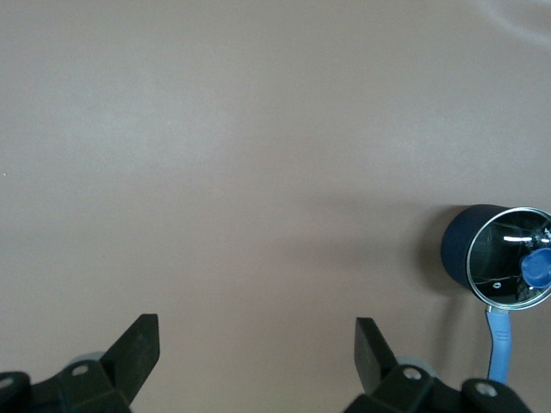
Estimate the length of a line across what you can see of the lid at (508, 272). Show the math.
Actual size ≈ 16.4 cm
Edge pixels: (508, 210), (508, 309)
Size in the image = 309 − 210 = 99 px
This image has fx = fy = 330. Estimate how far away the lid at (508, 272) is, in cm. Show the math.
Depth = focal length × actual size ÷ size in the image = 330 × 16.4 ÷ 99 = 54.7 cm
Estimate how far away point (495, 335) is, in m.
0.554
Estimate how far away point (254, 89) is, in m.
0.556
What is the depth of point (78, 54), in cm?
53.2
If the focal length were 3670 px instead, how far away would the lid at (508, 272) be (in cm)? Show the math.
Depth = focal length × actual size ÷ size in the image = 3670 × 16.4 ÷ 99 = 608.0 cm
